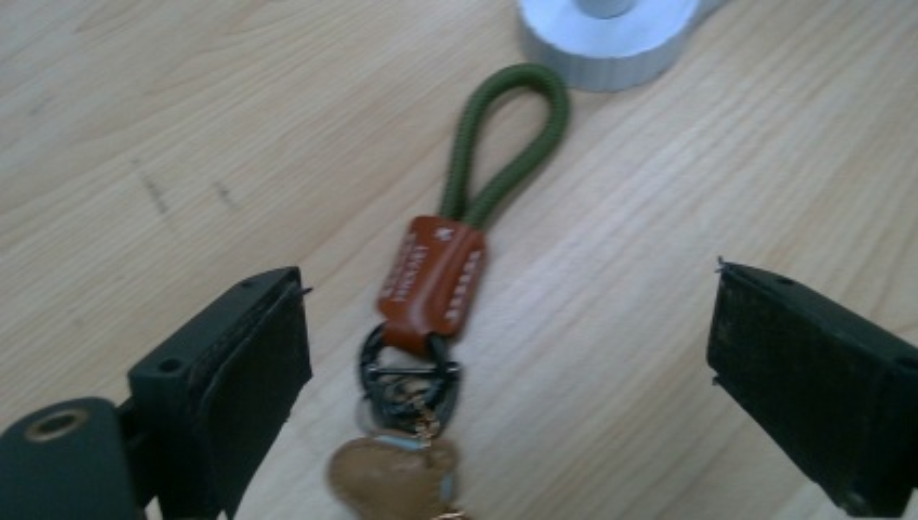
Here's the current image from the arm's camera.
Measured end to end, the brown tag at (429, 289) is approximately four centimetres.
